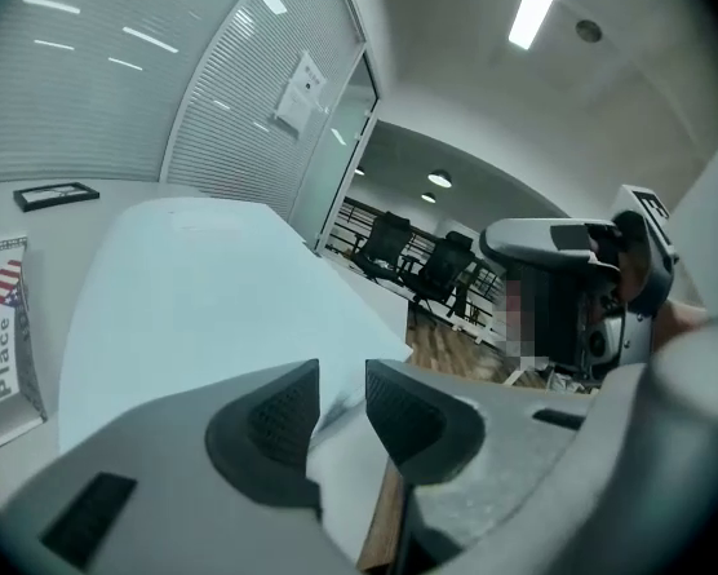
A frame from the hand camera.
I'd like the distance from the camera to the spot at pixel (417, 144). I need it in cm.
approx. 335 cm
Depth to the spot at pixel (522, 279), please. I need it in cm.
approx. 13 cm
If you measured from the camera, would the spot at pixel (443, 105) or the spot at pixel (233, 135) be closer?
the spot at pixel (233, 135)
